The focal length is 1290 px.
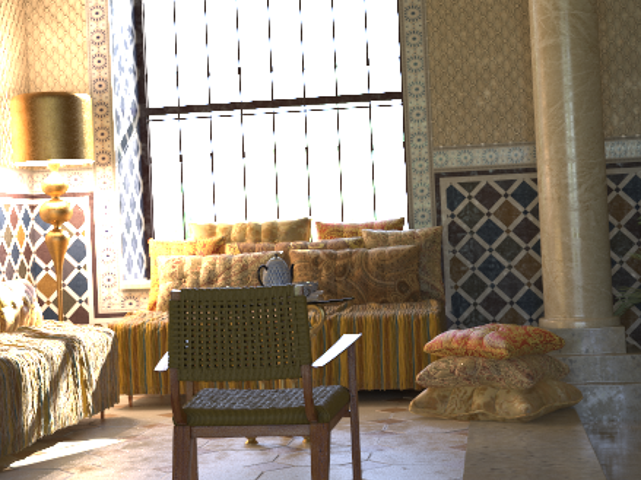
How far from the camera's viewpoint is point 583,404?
10.6 meters

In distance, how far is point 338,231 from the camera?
12.0m

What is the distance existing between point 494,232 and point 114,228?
11.9 ft

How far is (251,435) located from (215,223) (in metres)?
6.36

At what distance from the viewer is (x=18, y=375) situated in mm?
8350

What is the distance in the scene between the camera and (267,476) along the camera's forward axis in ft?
25.3

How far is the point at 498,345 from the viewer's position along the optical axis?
31.4 ft

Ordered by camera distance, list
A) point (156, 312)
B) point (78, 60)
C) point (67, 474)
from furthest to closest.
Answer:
point (78, 60), point (156, 312), point (67, 474)

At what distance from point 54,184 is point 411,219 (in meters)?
3.30

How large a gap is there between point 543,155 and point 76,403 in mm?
4496

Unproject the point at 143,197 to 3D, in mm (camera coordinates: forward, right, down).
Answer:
(13397, -1844, -442)

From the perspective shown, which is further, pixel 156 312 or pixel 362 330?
pixel 156 312

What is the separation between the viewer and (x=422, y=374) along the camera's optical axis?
984 centimetres

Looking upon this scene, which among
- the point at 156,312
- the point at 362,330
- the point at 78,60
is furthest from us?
the point at 78,60

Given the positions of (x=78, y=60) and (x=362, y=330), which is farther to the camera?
(x=78, y=60)

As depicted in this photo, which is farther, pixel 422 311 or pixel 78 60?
pixel 78 60

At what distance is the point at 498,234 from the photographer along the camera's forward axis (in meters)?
12.0

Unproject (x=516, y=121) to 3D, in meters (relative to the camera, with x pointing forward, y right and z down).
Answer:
(11.95, 1.79, -1.09)

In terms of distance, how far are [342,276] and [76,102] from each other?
2841 millimetres

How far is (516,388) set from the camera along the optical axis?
9.55 m

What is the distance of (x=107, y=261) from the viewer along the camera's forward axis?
12468 millimetres

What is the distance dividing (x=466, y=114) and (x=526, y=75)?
2.12 ft

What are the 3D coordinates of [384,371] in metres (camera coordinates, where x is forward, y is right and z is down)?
(10.79, 0.53, 1.09)
